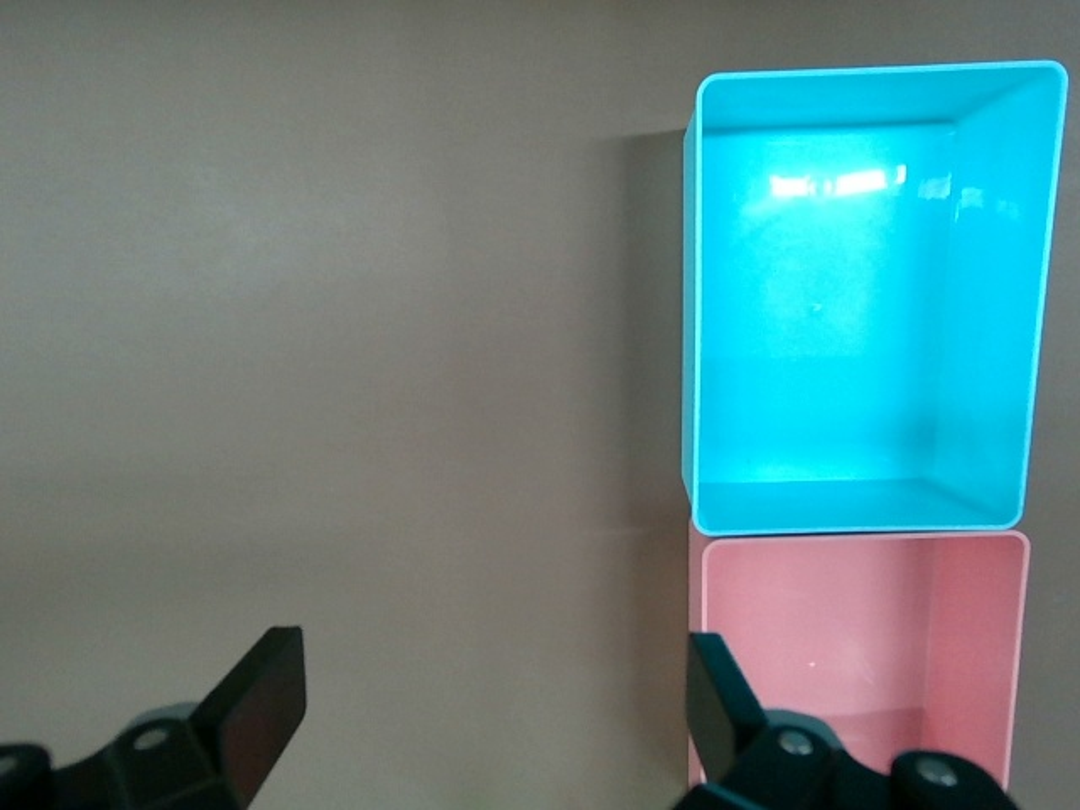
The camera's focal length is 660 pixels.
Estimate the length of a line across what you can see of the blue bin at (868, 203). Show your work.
Actual size ≈ 32.3 cm
Edge pixels: (874, 68), (874, 530)
Size in the image = 530 - 68 = 462 px
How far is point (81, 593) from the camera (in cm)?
60.8
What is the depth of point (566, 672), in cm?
60.8
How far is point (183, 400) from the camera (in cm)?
57.5
